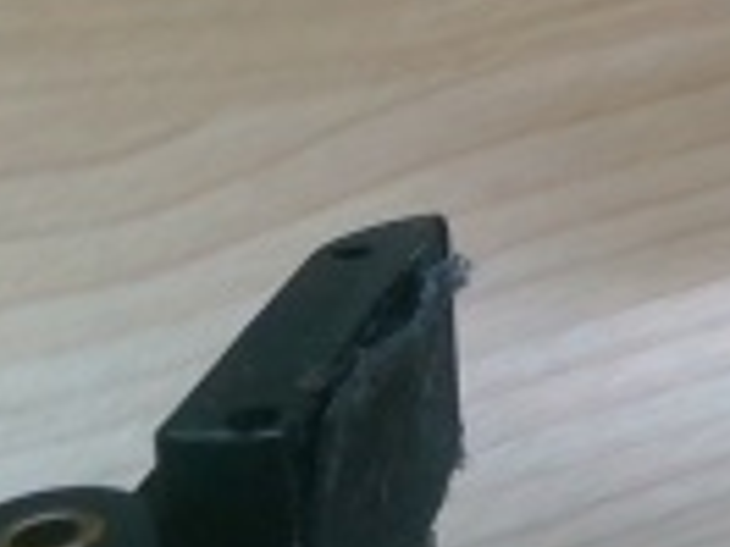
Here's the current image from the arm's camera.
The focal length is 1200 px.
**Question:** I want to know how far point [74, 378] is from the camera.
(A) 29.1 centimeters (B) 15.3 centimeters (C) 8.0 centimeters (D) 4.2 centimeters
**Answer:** B

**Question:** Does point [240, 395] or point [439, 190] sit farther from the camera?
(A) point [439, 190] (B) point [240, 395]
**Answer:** A

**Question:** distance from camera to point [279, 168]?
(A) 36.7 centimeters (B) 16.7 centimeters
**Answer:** B

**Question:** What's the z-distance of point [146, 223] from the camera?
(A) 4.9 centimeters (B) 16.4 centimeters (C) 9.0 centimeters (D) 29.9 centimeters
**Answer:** B

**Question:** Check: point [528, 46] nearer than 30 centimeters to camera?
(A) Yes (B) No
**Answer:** A

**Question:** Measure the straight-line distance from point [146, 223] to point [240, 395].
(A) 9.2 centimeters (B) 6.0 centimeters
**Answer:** A

